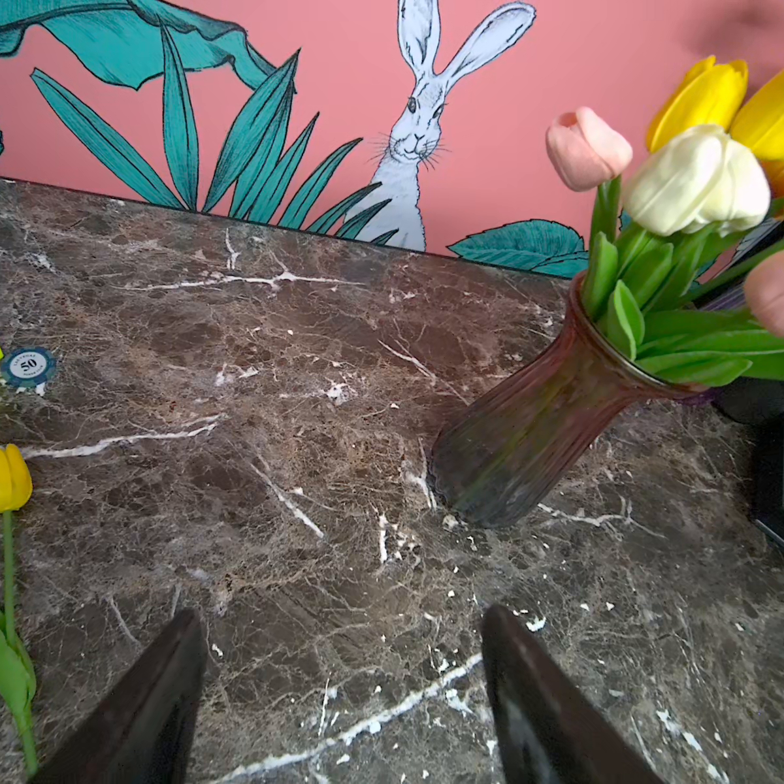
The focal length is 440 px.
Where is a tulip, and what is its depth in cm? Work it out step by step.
Position in the image: (592, 153)
Edge pixels: (554, 121), (611, 178)
Span in pixels = √((611 - 554)² + (178 - 121)²) = 81 px
Real span ≈ 4.5 cm
Depth = focal length · real span / span in pixels = 440 · 4.5 / 81 = 24.4 cm
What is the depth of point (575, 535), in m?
0.439
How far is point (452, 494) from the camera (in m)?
0.392
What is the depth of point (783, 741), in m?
0.376
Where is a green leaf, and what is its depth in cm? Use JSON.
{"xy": [99, 137], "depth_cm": 50.2}
